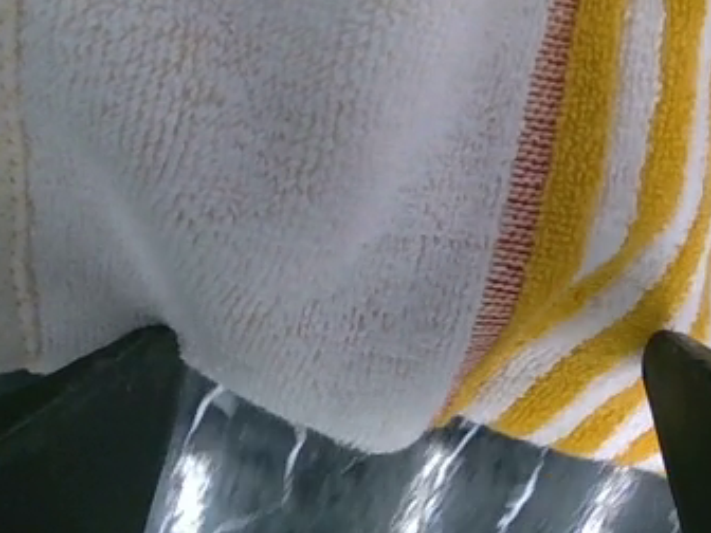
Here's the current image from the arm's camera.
am I lined up on the cloth at [413, 66] to within 2 cm
Answer yes or no.
no
Let me know the depth of the cloth at [413, 66]. Report lengths in centimetres.
Looks like 12.5 cm.
